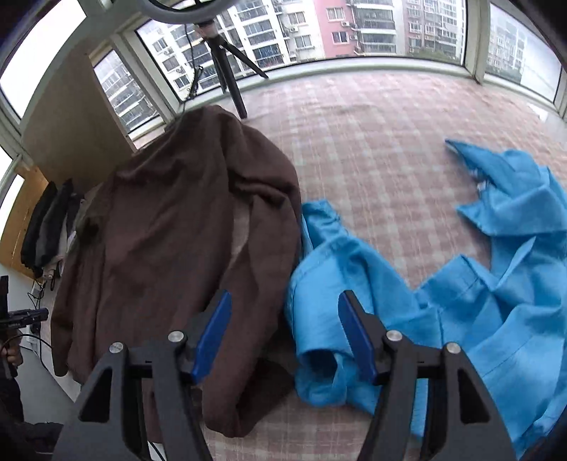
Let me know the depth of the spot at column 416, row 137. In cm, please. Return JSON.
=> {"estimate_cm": 28.4}
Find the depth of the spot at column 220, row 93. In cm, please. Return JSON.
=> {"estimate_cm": 46.5}
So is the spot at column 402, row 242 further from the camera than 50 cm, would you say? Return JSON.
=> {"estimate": false}
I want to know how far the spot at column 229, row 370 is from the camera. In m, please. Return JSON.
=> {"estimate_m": 0.148}
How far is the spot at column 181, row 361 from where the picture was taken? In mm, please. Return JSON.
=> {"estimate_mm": 62}
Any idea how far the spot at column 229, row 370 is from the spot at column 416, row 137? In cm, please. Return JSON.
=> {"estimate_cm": 40.0}
